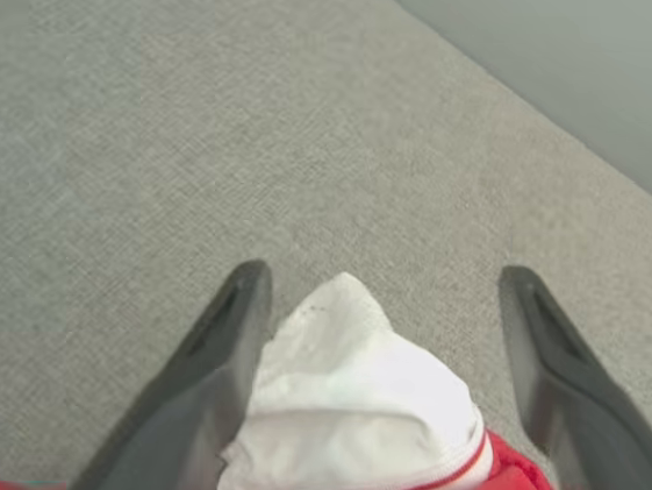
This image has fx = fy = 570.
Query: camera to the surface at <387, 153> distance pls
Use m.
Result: 0.294
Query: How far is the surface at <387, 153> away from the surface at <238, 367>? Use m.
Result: 0.217
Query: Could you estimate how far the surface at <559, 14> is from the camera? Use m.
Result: 0.495
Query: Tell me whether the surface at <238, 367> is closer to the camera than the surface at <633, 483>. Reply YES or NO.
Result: NO.
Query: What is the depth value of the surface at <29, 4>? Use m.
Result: 0.279
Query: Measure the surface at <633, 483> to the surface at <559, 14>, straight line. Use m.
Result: 0.522
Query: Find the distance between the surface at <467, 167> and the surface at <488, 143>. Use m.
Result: 0.025
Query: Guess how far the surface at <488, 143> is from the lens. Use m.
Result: 0.317
